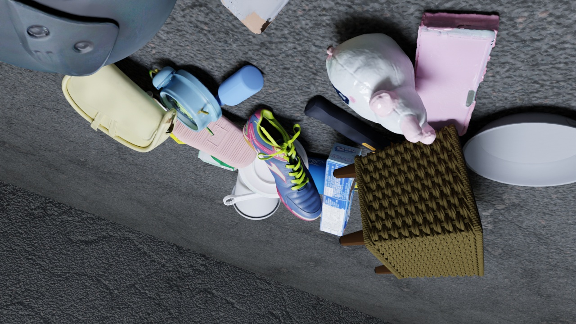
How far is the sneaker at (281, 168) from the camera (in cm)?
80.5
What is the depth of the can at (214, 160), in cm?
102.5
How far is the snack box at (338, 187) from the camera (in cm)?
84.8
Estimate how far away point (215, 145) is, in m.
0.841
